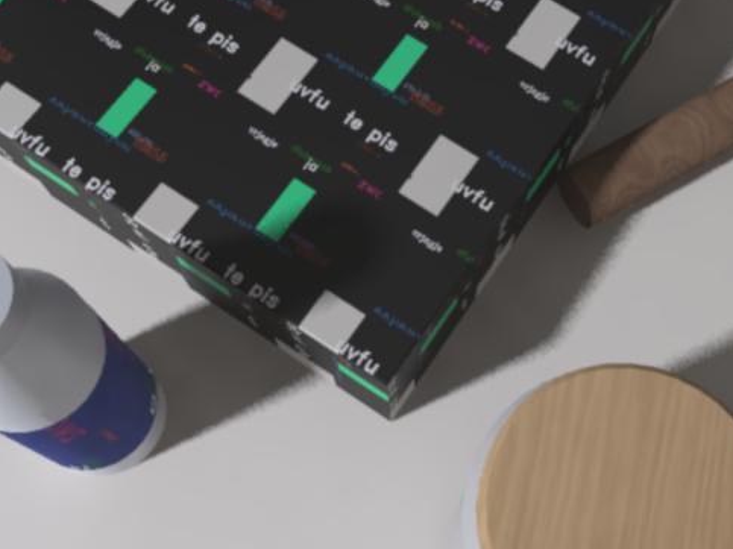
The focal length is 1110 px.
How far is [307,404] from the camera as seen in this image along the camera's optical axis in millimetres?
405

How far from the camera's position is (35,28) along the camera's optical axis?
393 mm

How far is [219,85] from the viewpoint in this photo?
383mm

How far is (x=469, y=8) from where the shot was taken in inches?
15.34

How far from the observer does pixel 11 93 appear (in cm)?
38.5

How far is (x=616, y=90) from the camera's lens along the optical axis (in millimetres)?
436

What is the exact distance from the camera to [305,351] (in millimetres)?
383

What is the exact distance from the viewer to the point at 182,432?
0.404m

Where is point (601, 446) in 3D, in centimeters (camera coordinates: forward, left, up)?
(28.6, -6.2, -4.5)
